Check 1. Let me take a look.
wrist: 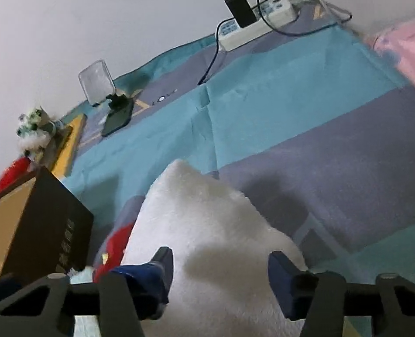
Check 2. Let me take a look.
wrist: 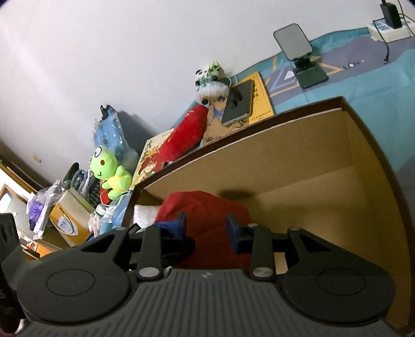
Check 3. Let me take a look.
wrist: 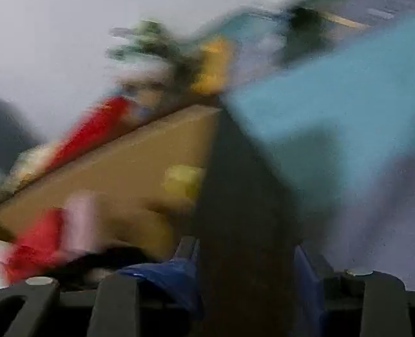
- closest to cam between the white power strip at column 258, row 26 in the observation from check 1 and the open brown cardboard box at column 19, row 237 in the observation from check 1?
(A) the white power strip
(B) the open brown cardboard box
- (B) the open brown cardboard box
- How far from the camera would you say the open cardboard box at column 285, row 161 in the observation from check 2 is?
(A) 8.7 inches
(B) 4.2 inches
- (A) 8.7 inches
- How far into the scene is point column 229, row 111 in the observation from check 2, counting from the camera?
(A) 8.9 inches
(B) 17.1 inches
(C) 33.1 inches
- (B) 17.1 inches
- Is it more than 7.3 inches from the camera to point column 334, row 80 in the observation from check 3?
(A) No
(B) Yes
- (B) Yes
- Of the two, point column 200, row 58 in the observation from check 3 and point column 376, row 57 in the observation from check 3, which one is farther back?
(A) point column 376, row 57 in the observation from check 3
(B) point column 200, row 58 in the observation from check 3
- (B) point column 200, row 58 in the observation from check 3
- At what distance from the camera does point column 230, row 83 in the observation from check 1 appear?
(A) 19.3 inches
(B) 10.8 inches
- (A) 19.3 inches
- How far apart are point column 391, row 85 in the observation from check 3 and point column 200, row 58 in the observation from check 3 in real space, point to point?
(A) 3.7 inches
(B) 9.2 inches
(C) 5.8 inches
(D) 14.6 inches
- (D) 14.6 inches
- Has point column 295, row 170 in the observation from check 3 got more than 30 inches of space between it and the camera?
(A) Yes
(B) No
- (B) No
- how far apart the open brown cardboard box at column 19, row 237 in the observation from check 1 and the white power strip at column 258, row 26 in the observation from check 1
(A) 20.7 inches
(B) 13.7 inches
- (A) 20.7 inches
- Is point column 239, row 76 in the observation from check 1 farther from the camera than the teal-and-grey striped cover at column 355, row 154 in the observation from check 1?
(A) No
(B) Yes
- (B) Yes
